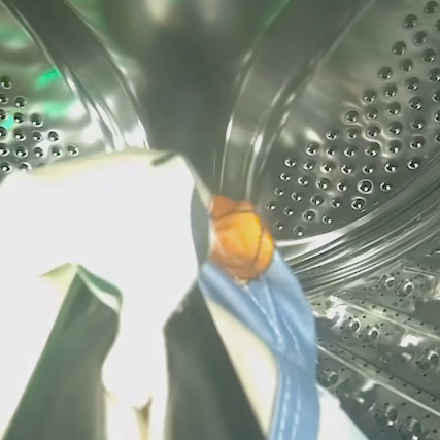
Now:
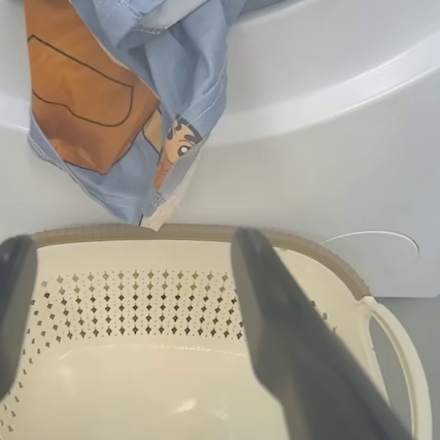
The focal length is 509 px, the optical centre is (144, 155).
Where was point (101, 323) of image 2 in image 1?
out of view
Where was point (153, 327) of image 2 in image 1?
out of view
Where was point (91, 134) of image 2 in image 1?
out of view
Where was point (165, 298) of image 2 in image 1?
out of view
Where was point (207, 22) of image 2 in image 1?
out of view
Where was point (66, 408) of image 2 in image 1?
out of view
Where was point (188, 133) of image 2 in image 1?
out of view
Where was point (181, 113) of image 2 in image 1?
out of view
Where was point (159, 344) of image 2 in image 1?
out of view
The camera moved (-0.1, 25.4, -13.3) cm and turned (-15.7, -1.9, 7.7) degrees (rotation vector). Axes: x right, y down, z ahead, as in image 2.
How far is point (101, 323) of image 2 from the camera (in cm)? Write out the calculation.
Match in image 1: out of view, so can't triangulate
Estimated depth ≈ 44.8 cm
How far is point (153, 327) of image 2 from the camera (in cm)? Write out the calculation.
Match in image 1: out of view, so can't triangulate
Estimated depth ≈ 45.6 cm
